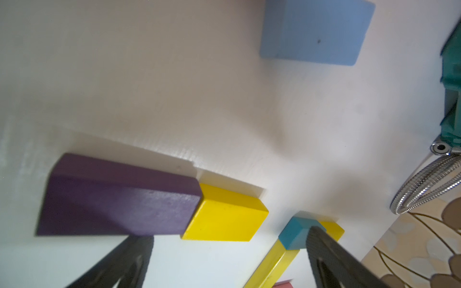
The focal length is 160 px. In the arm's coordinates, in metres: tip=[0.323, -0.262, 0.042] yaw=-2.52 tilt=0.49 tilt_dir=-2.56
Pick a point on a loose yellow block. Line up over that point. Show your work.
Loose yellow block: pixel (224, 217)
Where the gripper would land: (222, 220)
Error right in the image ≈ 0.002 m
Error up in the image ≈ 0.002 m
Image right, in the arm's axes = (cos(yaw), sin(yaw)) = (cos(-2.52), sin(-2.52)) = (-0.813, -0.582)
Image up, in the arm's axes = (-sin(yaw), cos(yaw)) = (0.582, -0.813)
Move = error right · image right + error up · image up = 0.002 · (-0.813, -0.582) + 0.002 · (0.582, -0.813) = (0.000, -0.003) m
Goal = tip + move = (0.323, -0.262) + (0.000, -0.003) = (0.323, -0.265) m
Distance to move = √(0.000² + (-0.003)²) = 0.003 m
Lined up to begin with (within 0.02 m)? 0.003 < 0.02, so yes
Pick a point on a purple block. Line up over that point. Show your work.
Purple block: pixel (119, 201)
Where the gripper would land: (222, 220)
Error right in the image ≈ -0.047 m
Error up in the image ≈ 0.035 m
Image right, in the arm's axes = (cos(yaw), sin(yaw)) = (cos(-2.52), sin(-2.52)) = (-0.813, -0.582)
Image up, in the arm's axes = (-sin(yaw), cos(yaw)) = (0.582, -0.813)
Move = error right · image right + error up · image up = -0.047 · (-0.813, -0.582) + 0.035 · (0.582, -0.813) = (0.059, -0.001) m
Goal = tip + move = (0.323, -0.262) + (0.059, -0.001) = (0.382, -0.263) m
Distance to move = √(0.059² + (-0.001)²) = 0.059 m
Lined up to begin with (within 0.02 m)? 0.059 ≥ 0.02, so no
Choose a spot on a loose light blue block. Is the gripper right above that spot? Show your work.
Loose light blue block: pixel (313, 32)
Where the gripper would land: (222, 220)
Error right in the image ≈ 0.048 m
Error up in the image ≈ 0.097 m
Image right, in the arm's axes = (cos(yaw), sin(yaw)) = (cos(-2.52), sin(-2.52)) = (-0.813, -0.582)
Image up, in the arm's axes = (-sin(yaw), cos(yaw)) = (0.582, -0.813)
Move = error right · image right + error up · image up = 0.048 · (-0.813, -0.582) + 0.097 · (0.582, -0.813) = (0.017, -0.107) m
Goal = tip + move = (0.323, -0.262) + (0.017, -0.107) = (0.340, -0.369) m
Distance to move = √(0.017² + (-0.107)²) = 0.108 m
Lined up (within 0.02 m)? 0.108 ≥ 0.02, so no
